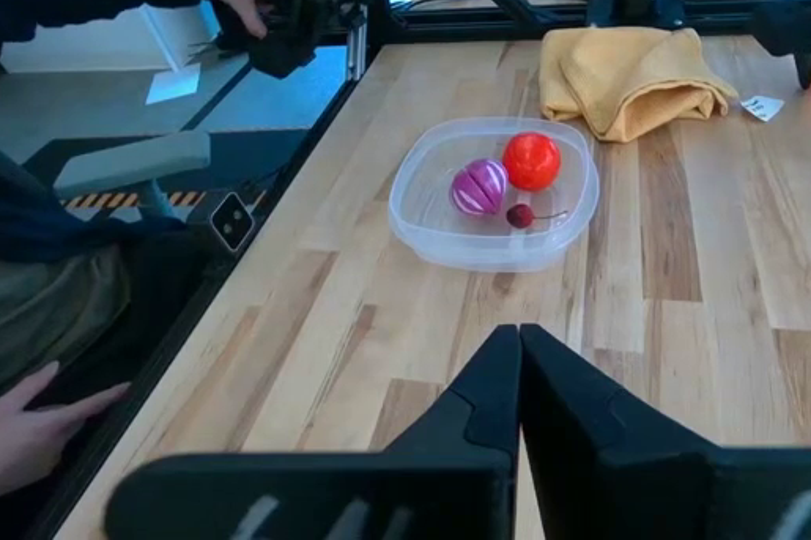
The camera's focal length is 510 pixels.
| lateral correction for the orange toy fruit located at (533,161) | Right 4.2 cm |
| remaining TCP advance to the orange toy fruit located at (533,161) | 36.3 cm |
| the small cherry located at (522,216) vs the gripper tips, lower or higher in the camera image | Higher |
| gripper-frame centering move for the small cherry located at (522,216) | Right 3.2 cm; down 6.8 cm |
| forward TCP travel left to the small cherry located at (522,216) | 33.6 cm |
